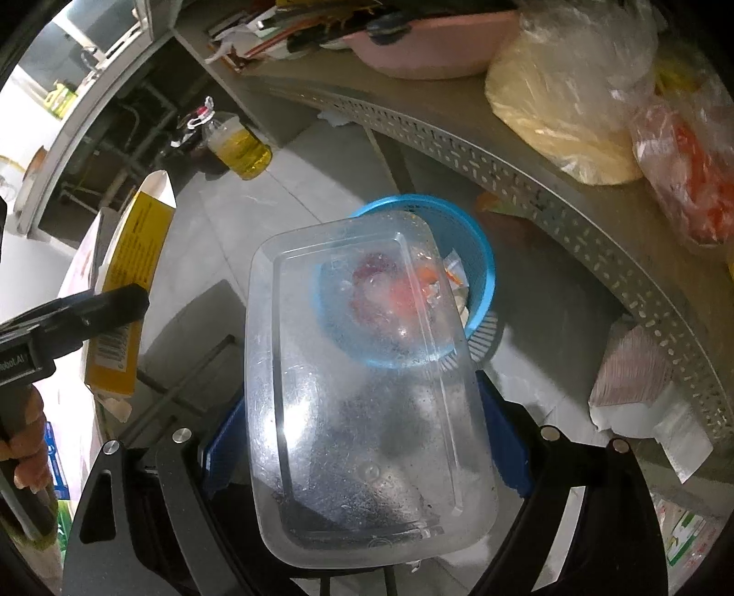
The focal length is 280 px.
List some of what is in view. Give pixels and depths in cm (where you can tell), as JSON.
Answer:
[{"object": "clear plastic food container", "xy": [367, 404]}, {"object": "blue mesh basket", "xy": [486, 266]}, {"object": "box", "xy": [133, 275], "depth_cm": 11.3}]

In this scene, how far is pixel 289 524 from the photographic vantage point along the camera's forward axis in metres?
0.063

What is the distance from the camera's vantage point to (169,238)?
1.093m

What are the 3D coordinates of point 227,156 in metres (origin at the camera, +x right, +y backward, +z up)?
(-0.495, -0.841, 0.530)

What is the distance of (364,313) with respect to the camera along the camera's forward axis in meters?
0.092

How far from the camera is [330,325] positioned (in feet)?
0.301

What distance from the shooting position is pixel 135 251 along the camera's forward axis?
11.5cm

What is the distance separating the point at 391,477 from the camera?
69 millimetres

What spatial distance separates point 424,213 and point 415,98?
7.17 inches

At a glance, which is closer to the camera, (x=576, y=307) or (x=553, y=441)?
(x=553, y=441)

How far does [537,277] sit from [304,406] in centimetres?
54.7

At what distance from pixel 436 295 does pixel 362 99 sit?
12.43 inches

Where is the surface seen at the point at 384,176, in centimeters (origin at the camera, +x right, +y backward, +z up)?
(5.5, -70.4, 33.6)

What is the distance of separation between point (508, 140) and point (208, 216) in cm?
111.6

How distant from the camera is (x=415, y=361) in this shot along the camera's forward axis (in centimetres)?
8.3

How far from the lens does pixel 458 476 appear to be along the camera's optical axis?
66 mm

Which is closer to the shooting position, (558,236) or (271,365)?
(271,365)

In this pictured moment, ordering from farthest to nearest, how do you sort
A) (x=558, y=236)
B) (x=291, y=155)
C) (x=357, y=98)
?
(x=291, y=155), (x=357, y=98), (x=558, y=236)
